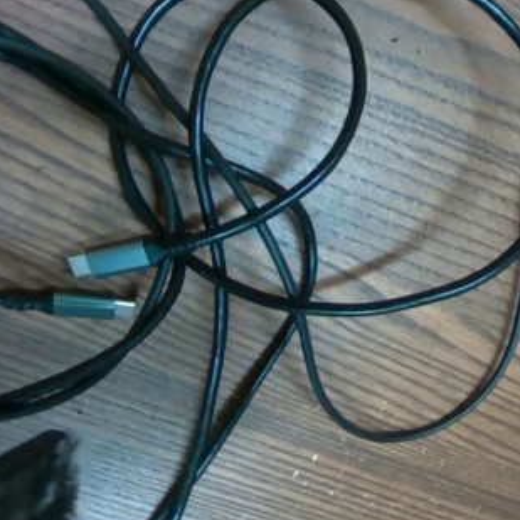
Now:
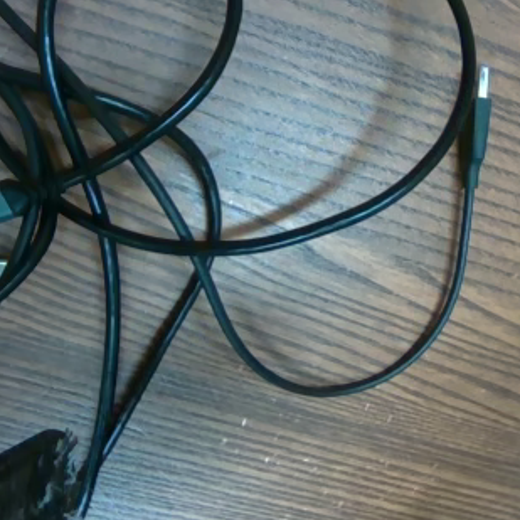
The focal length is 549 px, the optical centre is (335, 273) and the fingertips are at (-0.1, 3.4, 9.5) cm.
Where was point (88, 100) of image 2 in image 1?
[224, 169]
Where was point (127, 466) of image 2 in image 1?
[208, 491]
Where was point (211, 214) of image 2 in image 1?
[307, 269]
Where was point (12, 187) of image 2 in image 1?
[153, 242]
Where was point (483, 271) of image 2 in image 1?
out of view
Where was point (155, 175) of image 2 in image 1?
[272, 235]
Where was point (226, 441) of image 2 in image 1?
[297, 474]
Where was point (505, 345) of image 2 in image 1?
out of view
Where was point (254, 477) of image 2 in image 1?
[318, 507]
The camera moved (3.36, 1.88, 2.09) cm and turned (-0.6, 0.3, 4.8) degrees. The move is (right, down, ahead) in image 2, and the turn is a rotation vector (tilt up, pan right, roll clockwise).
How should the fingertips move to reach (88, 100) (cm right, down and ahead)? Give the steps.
Match in image 1: (224, 169)
Lens distortion: small
Without the rotation = (224, 169) rotated by (0.6, -0.3, -4.8) degrees = (212, 173)
Parallax in x = 212 - 88 = 124 px
Pixels from centre = 212 - 335 = -123 px
Depth = (focal length * move right - pixels from centre * move ahead) / parallax = (549 * 3.36 - (-123) * 2.09) / 124 = (1844.64 - (-257.07)) / 124 = 2101.71 / 124 = 16.9 cm
Right of the camera = (x - centre x) * depth / focal length = (88 - 335) * 16.9 / 549 = -7.6 cm
Down from the camera = (y - centre y) * depth / focal length = (100 - 273) * 16.9 / 549 = -5.3 cm
Offset = (right, down, depth) - fingertips = (-7.6, -5.3, 16.9) - (-0.1, 3.4, 9.5) = (-7.5, -8.7, 7.4) cm
Between the fingers? no
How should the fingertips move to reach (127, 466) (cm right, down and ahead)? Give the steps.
Match in image 1: (208, 491)
Lens distortion: small
Without the rotation = (208, 491) rotated by (0.6, -0.3, -4.8) degrees = (224, 495)
Parallax in x = 224 - 127 = 97 px
Pixels from centre = 224 - 335 = -111 px
Depth = (focal length * move right - pixels from centre * move ahead) / parallax = (549 * 3.36 - (-111) * 2.09) / 97 = (1844.64 - (-231.99)) / 97 = 2076.63 / 97 = 21.4 cm
Right of the camera ≈ -8.2 cm
Down from the camera ≈ 7.6 cm
Offset = (right, down, depth) - fingertips = (-8.2, 7.6, 21.4) - (-0.1, 3.4, 9.5) = (-8.1, 4.2, 11.9) cm
Between the fingers? no
